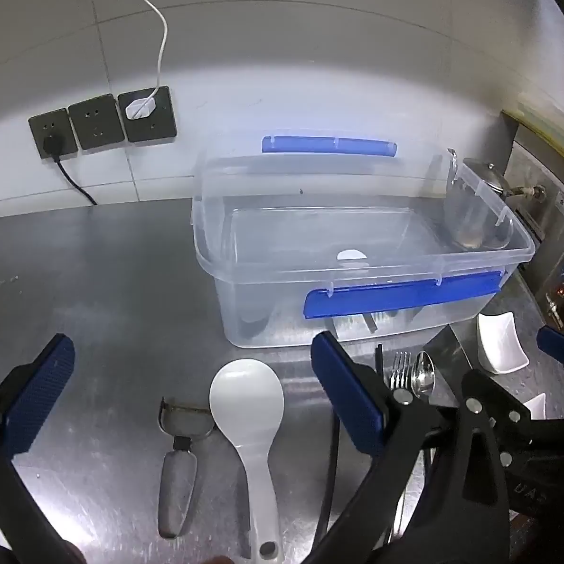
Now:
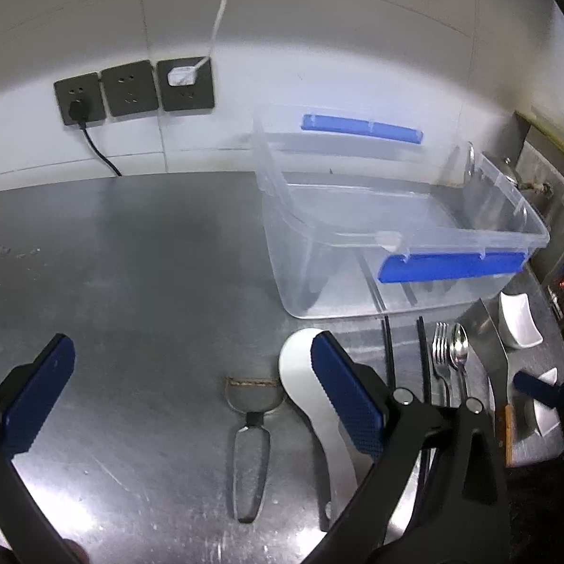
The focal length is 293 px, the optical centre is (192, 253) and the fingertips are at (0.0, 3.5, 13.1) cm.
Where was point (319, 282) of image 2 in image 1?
[260, 313]
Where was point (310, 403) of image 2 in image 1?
[237, 432]
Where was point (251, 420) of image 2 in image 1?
[180, 444]
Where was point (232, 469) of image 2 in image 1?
[162, 487]
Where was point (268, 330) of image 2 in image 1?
[208, 358]
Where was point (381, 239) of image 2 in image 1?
[308, 274]
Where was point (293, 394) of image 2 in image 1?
[220, 423]
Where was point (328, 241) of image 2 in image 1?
[245, 280]
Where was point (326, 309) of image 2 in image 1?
[272, 339]
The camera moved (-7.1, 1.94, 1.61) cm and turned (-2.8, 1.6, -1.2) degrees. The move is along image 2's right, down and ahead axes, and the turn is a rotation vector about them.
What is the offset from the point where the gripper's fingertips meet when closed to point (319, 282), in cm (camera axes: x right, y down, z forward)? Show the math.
Match in image 1: (260, 313)
Lens distortion: too large to triangulate
Depth by eye ~ 24.8 cm
Right of the camera ~ 11.6 cm
Down from the camera ~ 2.7 cm
Offset = (right, down, depth) - fingertips = (11.6, 2.7, 24.8) - (0.0, 3.5, 13.1) = (11.6, -0.8, 11.7) cm
Between the fingers? no
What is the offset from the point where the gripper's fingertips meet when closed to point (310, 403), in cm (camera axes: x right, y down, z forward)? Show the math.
Match in image 1: (237, 432)
Lens distortion: too large to triangulate
Depth by eye ~ 22.1 cm
Right of the camera ~ 10.6 cm
Down from the camera ~ 13.4 cm
Offset = (right, down, depth) - fingertips = (10.6, 13.4, 22.1) - (0.0, 3.5, 13.1) = (10.6, 9.9, 9.0) cm
Between the fingers? no
